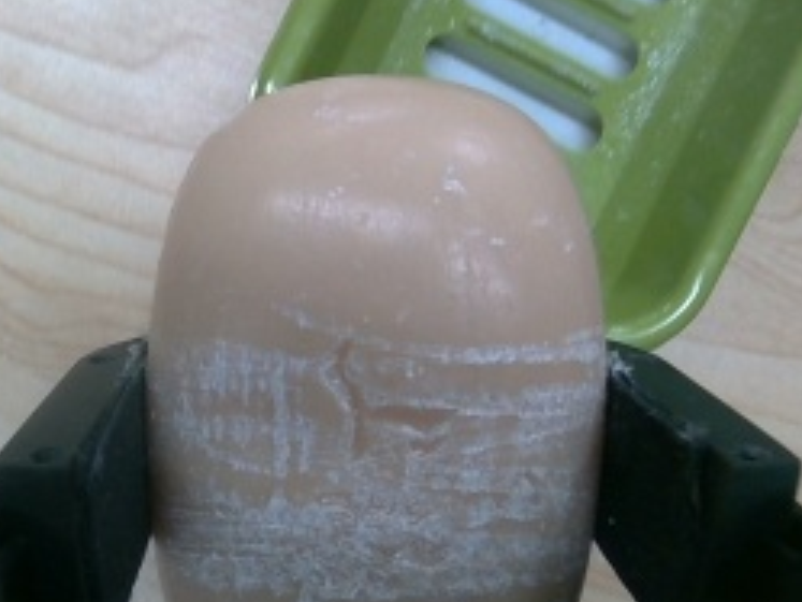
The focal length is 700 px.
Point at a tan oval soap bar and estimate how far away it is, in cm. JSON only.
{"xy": [378, 339], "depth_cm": 6.7}
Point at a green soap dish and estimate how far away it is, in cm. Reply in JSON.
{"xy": [658, 69], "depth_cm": 15.0}
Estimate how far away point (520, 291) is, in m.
0.07
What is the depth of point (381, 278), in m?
0.06
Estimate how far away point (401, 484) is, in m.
0.07
